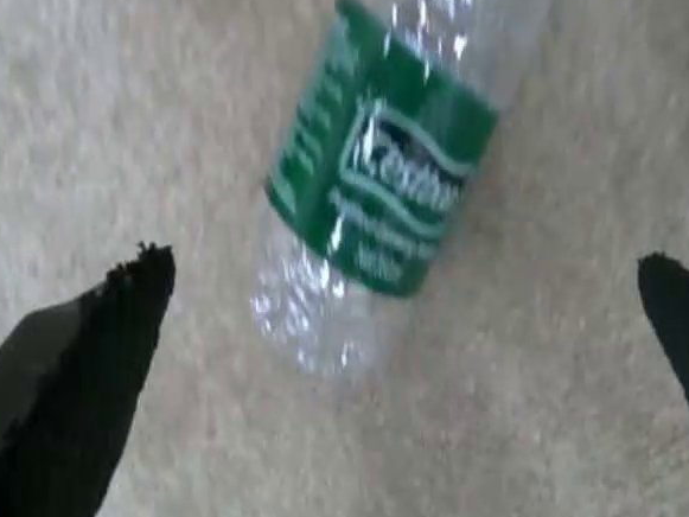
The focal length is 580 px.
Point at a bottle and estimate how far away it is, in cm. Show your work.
Location: (387, 163)
Edges: (322, 51), (493, 127)
Size in the image = sqrt((493 - 322)^2 + (127 - 51)^2) = 187 px
Real size: about 5.7 cm
Depth = focal length * real size / size in the image = 580 * 5.7 / 187 = 17.7 cm
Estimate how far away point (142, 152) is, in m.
0.286
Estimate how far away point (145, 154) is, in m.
0.285
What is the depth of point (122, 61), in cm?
28.2
